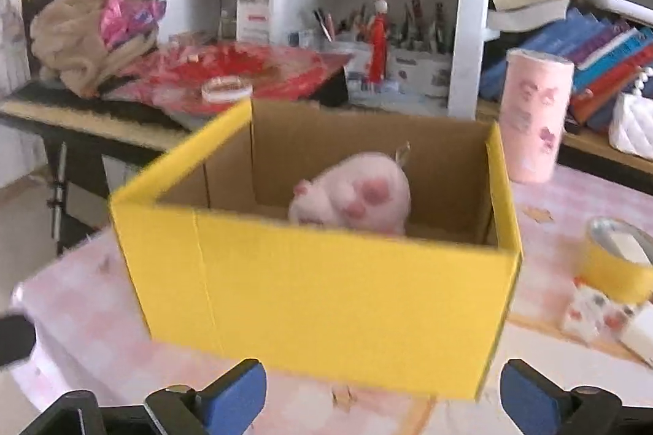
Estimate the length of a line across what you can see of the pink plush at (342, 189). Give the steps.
Physical span ≈ 10.1 cm
Edge pixels: (298, 184), (410, 197)
Span in the image = √((410 − 298)² + (197 − 184)²) = 113 px
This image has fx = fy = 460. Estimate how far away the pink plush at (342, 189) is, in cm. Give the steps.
Distance from the camera = focal length × physical span ÷ span in the image = 460 × 10.1 ÷ 113 = 41.1 cm
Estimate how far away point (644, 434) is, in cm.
7.8
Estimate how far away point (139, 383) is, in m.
0.277
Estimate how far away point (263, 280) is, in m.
0.253
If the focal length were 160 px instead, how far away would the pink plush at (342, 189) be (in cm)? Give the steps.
Distance from the camera = focal length × physical span ÷ span in the image = 160 × 10.1 ÷ 113 = 14.3 cm
